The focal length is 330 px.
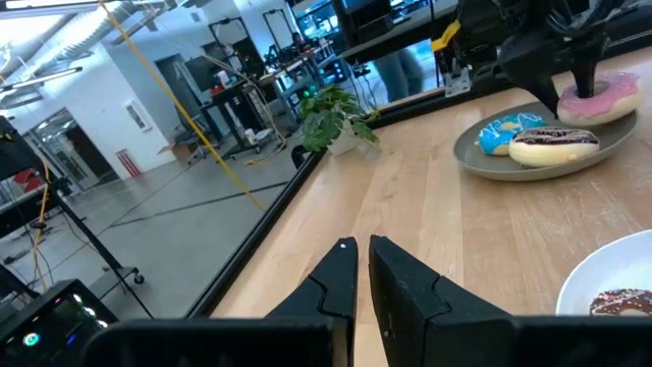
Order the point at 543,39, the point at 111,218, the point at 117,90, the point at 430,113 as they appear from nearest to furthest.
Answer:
the point at 543,39
the point at 430,113
the point at 111,218
the point at 117,90

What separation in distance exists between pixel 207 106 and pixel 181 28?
1.273m

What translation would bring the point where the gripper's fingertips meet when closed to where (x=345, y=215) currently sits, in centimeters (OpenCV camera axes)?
(1.5, 2.4, 38.0)

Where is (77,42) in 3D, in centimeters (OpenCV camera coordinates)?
(-352.6, -202.9, 458.6)

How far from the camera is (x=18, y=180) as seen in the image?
2.102 m

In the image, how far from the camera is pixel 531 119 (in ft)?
1.385

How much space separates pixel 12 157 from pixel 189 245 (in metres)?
1.293

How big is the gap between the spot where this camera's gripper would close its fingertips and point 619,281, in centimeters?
22.6

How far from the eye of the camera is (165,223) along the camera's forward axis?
11.596 feet

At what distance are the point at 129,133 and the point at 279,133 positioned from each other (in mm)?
2497

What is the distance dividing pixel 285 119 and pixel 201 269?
276.5 cm

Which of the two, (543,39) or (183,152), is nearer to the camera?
(543,39)

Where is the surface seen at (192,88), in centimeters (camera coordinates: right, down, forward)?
(-193.7, -139.5, 465.2)

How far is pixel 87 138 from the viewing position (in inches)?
194.51

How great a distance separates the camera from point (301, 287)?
69 millimetres

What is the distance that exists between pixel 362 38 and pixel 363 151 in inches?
29.19

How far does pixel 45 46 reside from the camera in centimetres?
449.3

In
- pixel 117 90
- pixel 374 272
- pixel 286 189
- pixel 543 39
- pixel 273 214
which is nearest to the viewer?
pixel 374 272

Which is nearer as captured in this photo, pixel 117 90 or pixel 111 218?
pixel 111 218

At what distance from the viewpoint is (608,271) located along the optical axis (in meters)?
0.231

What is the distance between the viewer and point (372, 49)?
122.0cm

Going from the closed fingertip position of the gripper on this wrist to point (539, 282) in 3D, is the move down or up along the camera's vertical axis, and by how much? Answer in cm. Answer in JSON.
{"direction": "down", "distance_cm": 5.8}

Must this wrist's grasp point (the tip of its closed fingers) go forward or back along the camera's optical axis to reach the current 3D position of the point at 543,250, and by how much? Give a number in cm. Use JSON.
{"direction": "forward", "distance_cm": 17.8}

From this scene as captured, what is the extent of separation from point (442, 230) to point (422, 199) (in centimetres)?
8.0

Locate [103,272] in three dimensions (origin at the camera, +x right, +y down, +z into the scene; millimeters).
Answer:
(-1892, 722, 2743)

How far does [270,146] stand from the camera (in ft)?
15.029

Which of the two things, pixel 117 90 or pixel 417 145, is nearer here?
pixel 417 145
